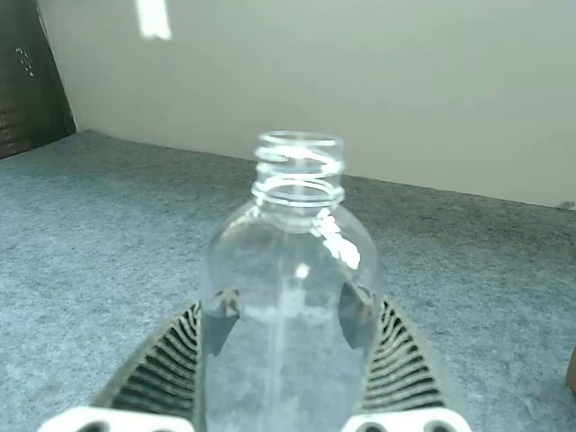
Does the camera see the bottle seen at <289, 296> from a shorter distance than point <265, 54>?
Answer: Yep
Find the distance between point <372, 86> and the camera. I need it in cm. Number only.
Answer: 42.8
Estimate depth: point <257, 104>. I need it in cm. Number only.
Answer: 50.7
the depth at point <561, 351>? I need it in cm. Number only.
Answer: 24.7
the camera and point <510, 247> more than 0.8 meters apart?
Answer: Nope
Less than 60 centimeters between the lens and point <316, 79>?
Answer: Yep
